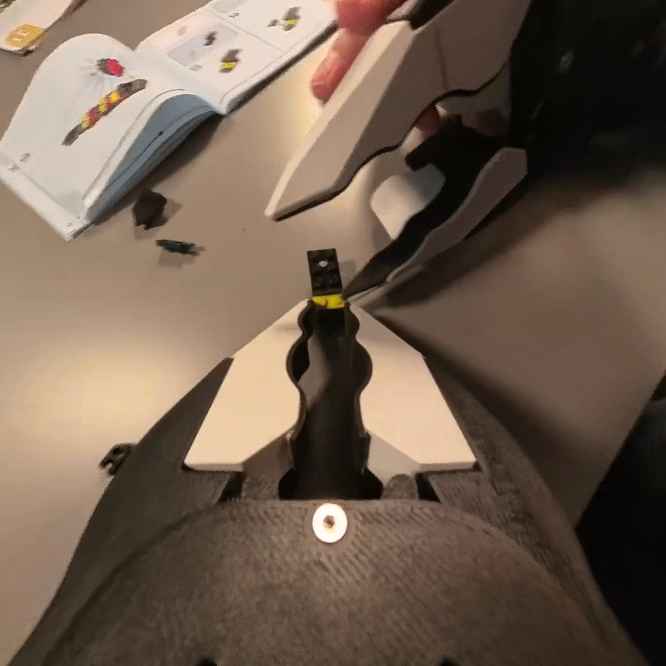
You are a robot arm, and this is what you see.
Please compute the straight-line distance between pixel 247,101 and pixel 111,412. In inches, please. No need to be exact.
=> 9 in
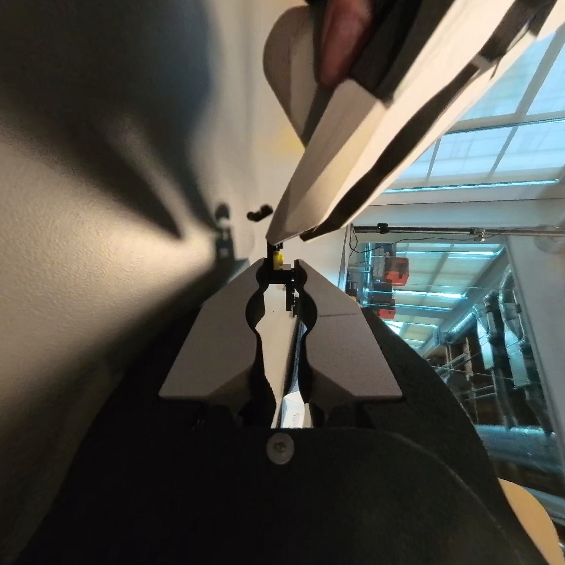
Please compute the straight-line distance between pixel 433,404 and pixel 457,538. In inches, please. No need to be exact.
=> 1 in
